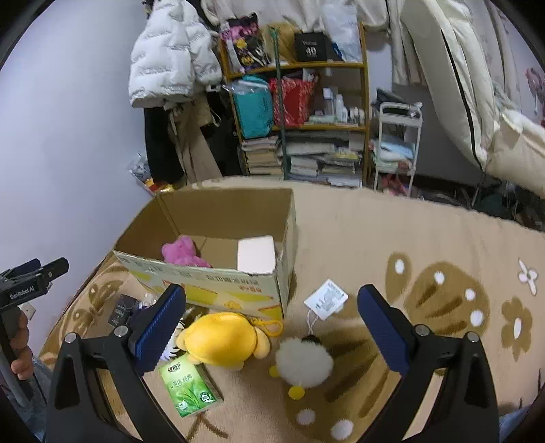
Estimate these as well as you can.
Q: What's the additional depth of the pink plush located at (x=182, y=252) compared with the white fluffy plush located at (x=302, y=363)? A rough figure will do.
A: 131 mm
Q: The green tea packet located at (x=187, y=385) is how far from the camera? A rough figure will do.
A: 178 mm
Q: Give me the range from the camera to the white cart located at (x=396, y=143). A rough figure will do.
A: 827 mm
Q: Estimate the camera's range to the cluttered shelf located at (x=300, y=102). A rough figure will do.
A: 880 mm
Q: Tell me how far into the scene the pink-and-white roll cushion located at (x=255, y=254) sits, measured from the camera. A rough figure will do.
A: 277 mm
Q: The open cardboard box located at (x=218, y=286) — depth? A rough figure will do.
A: 221 mm
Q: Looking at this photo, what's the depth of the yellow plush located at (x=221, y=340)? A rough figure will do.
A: 206 mm
